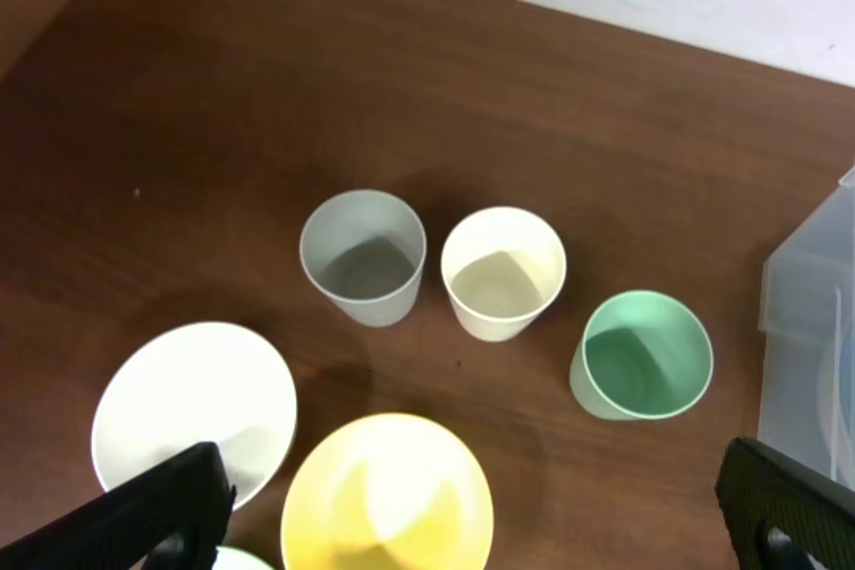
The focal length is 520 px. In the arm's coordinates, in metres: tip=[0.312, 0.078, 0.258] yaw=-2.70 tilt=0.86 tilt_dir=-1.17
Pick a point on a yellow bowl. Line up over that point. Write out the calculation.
Yellow bowl: at (388, 501)
Spot straight below the gripper: (458, 496)
Offset right in the image ~ -0.046 m
Offset up in the image ~ -0.003 m
Image right, in the arm's axes = (cos(yaw), sin(yaw)) = (cos(-2.70), sin(-2.70)) = (-0.904, -0.427)
Image up, in the arm's axes = (-sin(yaw), cos(yaw)) = (0.427, -0.904)
Move = offset right * image right + offset up * image up = -0.046 * (-0.904, -0.427) + (-0.003) * (0.427, -0.904) = (0.040, 0.022) m
New position = tip + move = (0.312, 0.078) + (0.040, 0.022) = (0.352, 0.100) m
Length of the move = sqrt(0.040**2 + 0.022**2) = 0.046 m
Lined up before moving (within 0.02 m)? 0.046 >= 0.02, so no
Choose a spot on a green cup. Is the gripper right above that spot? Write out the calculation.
Green cup: at (642, 366)
Spot straight below the gripper: (458, 496)
Offset right in the image ~ 0.131 m
Offset up in the image ~ 0.088 m
Image right, in the arm's axes = (cos(yaw), sin(yaw)) = (cos(-2.70), sin(-2.70)) = (-0.904, -0.427)
Image up, in the arm's axes = (-sin(yaw), cos(yaw)) = (0.427, -0.904)
Move = offset right * image right + offset up * image up = 0.131 * (-0.904, -0.427) + 0.088 * (0.427, -0.904) = (-0.081, -0.135) m
New position = tip + move = (0.312, 0.078) + (-0.081, -0.135) = (0.231, -0.057) m
Length of the move = sqrt((-0.081)**2 + (-0.135)**2) = 0.157 m
Lined up (within 0.02 m)? 0.157 >= 0.02, so no
